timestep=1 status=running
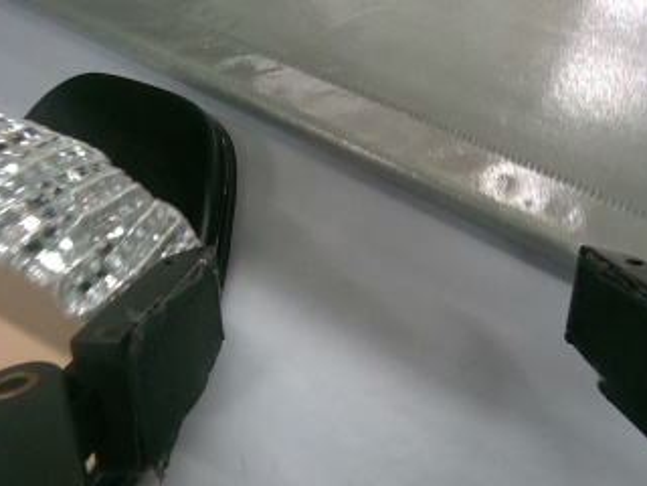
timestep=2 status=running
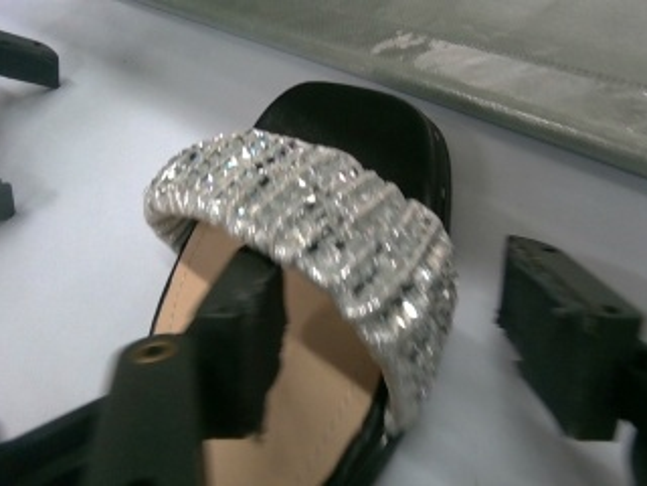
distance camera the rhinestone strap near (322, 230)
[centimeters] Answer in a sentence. I'd say 8.3 centimetres.
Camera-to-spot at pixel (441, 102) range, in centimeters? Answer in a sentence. Its depth is about 15.6 centimetres.
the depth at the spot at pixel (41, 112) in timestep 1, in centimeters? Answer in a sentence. The camera is 15.2 centimetres from the spot at pixel (41, 112) in timestep 1.
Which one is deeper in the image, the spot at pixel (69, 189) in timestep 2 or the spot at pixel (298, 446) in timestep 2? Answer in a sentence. I'd go with the spot at pixel (69, 189) in timestep 2.
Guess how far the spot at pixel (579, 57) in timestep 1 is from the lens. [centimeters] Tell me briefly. Roughly 16.7 centimetres.
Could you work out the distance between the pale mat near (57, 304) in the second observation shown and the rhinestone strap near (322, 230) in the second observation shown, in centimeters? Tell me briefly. ~14.3 centimetres
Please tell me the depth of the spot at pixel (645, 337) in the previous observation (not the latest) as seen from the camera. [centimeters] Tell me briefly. 6.9 centimetres from the camera.
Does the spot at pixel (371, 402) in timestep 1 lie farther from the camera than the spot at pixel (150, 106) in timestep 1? No.
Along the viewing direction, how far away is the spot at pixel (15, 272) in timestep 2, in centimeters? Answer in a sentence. That's 19.8 centimetres.
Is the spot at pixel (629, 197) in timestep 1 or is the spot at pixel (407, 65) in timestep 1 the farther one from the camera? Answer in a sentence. The farther one is the spot at pixel (407, 65) in timestep 1.
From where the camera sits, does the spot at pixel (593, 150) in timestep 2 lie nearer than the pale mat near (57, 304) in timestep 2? Yes.
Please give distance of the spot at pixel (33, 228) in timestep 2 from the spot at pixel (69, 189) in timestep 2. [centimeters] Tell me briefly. Straight line: 2.3 centimetres.
